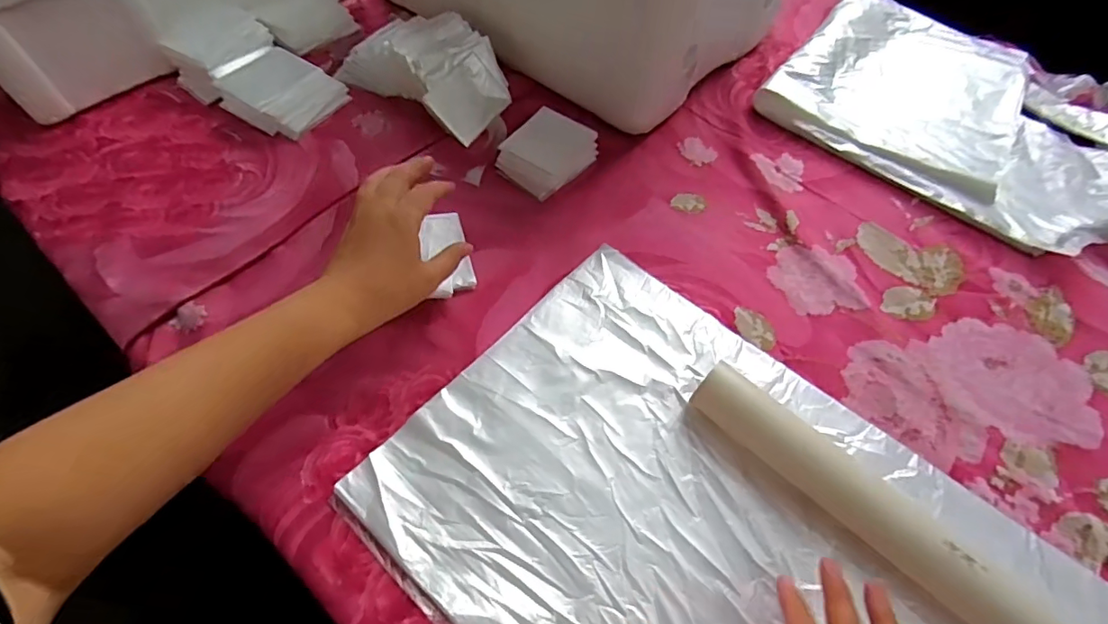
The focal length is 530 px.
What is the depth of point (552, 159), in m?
0.505
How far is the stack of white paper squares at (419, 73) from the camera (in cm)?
56.4
